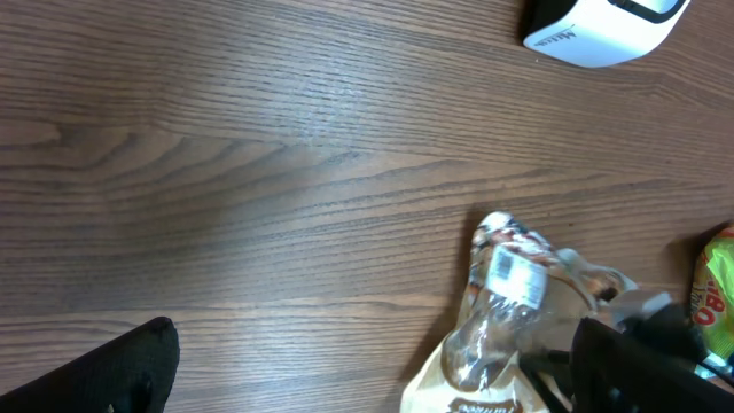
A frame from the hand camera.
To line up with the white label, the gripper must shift right.
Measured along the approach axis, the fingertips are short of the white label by 184 millimetres.
